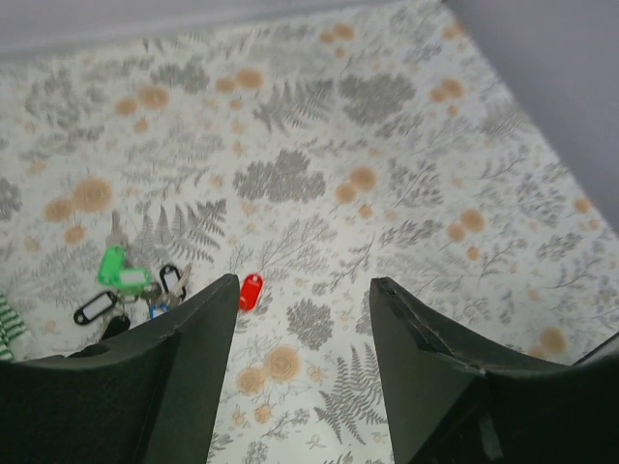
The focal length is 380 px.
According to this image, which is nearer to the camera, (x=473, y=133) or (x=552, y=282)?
(x=552, y=282)

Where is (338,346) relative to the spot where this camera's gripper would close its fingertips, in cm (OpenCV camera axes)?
(3.7, 11.6, 31.3)

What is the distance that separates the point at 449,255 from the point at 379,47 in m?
0.401

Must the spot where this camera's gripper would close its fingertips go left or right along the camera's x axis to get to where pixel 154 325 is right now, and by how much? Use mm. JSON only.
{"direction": "left", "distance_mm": 35}

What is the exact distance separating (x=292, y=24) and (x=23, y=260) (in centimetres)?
54.6

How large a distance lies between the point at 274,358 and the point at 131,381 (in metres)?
0.399

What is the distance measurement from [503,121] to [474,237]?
0.845 feet

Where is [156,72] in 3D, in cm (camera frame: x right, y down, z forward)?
(-23.1, -24.4, 55.4)

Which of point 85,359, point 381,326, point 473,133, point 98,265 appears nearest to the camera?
point 85,359

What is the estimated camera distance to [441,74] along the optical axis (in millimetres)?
685

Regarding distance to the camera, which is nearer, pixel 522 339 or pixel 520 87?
pixel 522 339

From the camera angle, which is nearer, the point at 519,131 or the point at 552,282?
the point at 552,282

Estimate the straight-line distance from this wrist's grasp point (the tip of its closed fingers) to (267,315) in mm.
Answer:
321

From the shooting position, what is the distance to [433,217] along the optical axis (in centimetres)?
56.3

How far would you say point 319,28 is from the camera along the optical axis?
0.662 m

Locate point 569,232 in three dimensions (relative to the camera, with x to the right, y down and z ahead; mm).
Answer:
(422, -8, 610)

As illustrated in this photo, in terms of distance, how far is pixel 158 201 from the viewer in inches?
18.95

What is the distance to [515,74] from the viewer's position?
0.728 meters

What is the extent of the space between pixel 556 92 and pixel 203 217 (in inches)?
26.22

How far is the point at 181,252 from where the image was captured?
1.521 feet

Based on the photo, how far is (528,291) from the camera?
550mm

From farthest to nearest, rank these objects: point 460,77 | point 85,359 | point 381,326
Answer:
point 460,77 > point 381,326 > point 85,359

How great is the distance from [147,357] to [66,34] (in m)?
0.656

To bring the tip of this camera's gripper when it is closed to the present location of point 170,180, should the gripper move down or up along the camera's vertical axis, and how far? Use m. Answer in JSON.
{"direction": "up", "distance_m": 0.094}

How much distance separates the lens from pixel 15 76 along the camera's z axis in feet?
1.655

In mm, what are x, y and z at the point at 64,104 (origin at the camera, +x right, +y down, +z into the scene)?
(-336, -180, 504)

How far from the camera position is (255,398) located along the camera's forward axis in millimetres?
420
